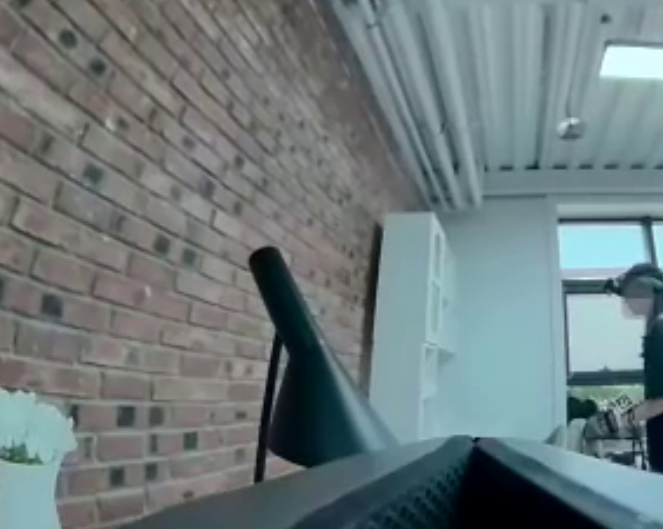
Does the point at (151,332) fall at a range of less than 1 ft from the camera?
no

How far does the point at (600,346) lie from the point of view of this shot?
7.6 ft

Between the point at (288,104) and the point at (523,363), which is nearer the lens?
the point at (288,104)

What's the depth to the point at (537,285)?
8.1 ft

